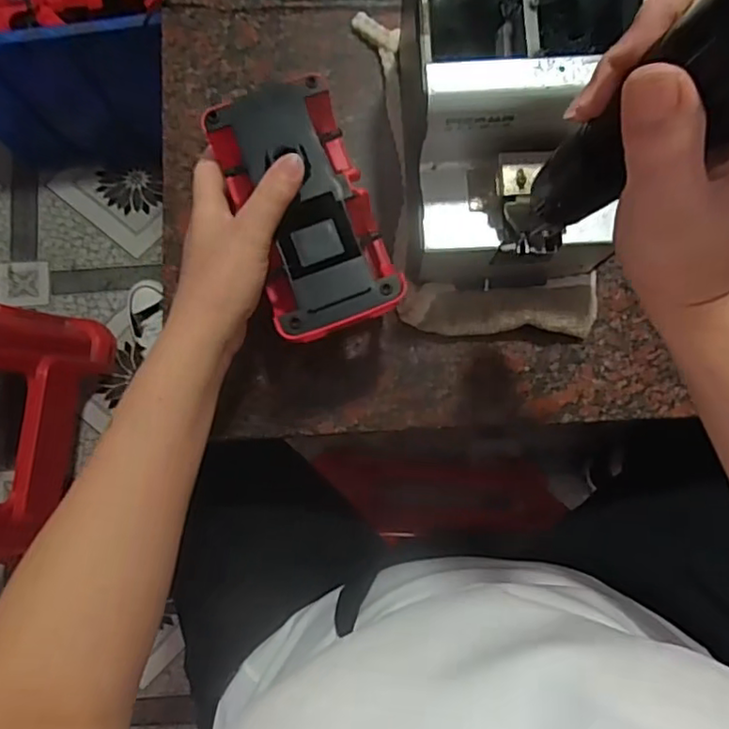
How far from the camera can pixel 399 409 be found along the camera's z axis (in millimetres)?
440

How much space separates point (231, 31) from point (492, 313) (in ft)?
0.971

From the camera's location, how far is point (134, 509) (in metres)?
0.318

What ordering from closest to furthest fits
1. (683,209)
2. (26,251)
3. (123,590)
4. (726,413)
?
1. (683,209)
2. (726,413)
3. (123,590)
4. (26,251)

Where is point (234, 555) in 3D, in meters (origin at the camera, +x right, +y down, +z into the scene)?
(-0.119, 0.174, 0.564)

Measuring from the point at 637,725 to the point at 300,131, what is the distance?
0.331m

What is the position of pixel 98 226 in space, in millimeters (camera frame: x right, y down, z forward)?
(-502, -260, 1167)

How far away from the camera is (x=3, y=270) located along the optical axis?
45.12 inches

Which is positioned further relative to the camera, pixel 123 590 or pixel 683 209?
pixel 123 590

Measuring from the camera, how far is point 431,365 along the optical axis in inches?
17.42

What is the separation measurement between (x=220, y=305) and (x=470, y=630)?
0.208 m

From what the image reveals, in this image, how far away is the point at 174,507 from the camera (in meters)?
0.339

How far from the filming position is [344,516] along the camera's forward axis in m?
0.604

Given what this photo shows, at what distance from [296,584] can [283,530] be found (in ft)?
0.168

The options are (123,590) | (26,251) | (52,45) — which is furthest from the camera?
(26,251)

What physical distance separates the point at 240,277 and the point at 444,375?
172 mm

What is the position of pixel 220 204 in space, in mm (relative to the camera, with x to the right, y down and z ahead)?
(-86, -95, 368)

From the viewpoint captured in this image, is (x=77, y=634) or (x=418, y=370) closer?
(x=77, y=634)

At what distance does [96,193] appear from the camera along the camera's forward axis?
1.167 m

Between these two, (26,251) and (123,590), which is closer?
(123,590)

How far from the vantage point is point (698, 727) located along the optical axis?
17.4 cm

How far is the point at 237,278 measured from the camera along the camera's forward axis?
1.111 ft

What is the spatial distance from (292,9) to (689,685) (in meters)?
0.497
